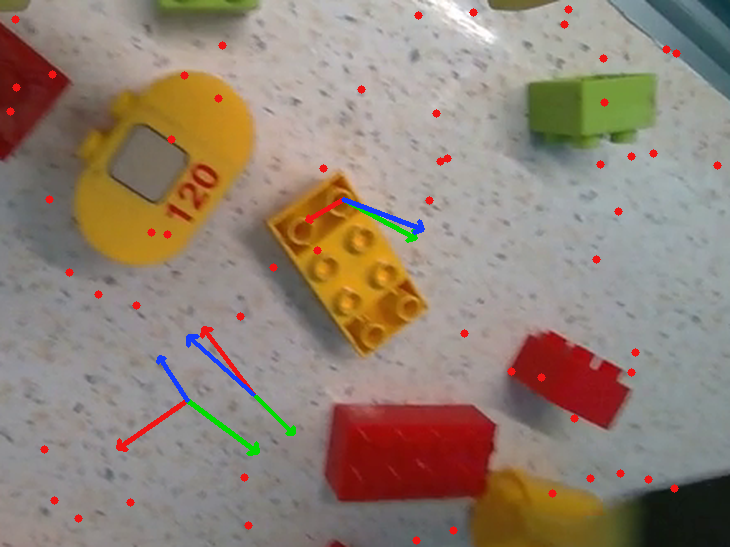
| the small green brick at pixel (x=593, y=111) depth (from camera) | 22.5 centimeters |
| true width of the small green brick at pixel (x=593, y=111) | 2.5 centimeters |
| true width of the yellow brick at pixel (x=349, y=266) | 3.2 centimeters |
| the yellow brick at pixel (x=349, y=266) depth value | 22.7 centimeters |
